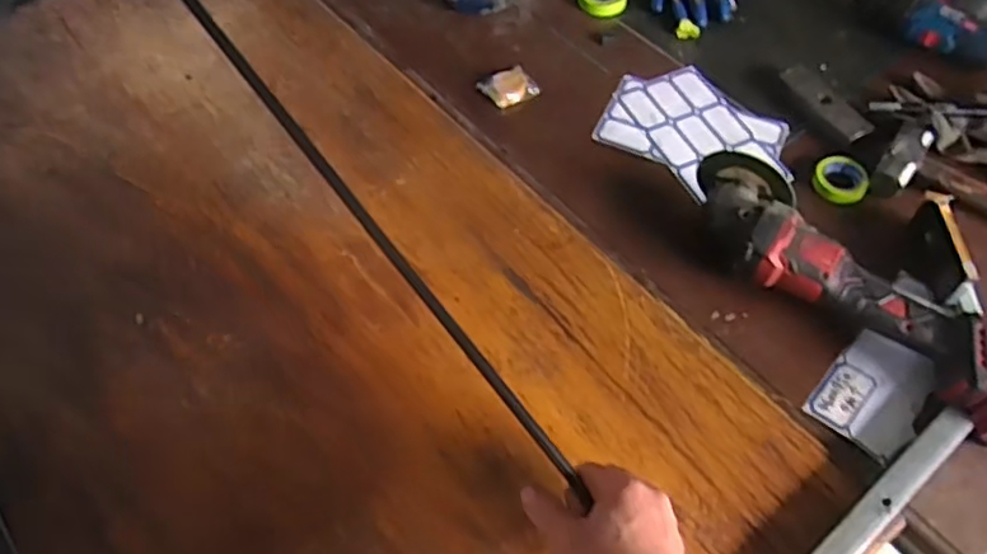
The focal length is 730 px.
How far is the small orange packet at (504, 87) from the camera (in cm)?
91.2
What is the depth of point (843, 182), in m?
0.815
